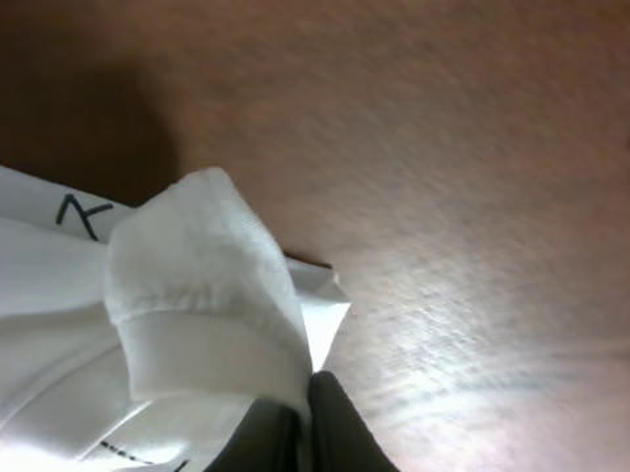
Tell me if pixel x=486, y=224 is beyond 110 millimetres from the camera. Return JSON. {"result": true}
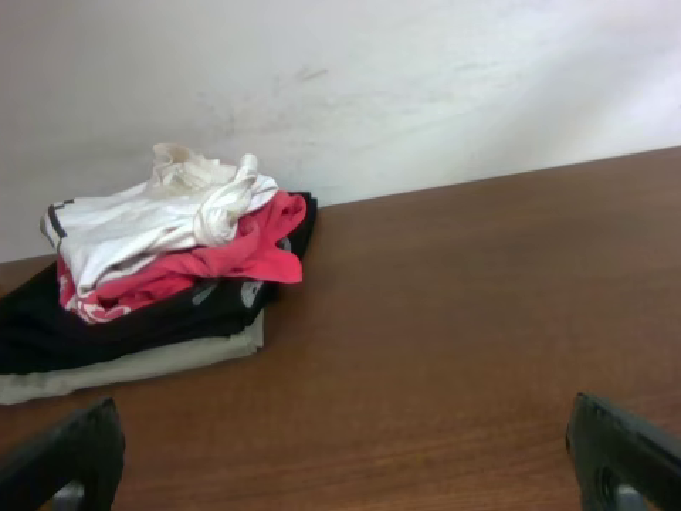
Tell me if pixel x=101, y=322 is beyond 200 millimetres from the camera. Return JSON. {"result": true}
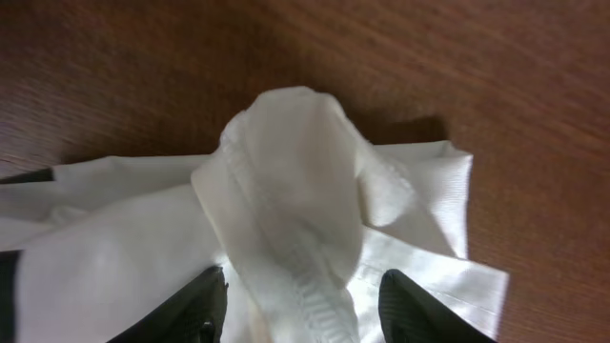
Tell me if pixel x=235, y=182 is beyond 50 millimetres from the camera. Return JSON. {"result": true}
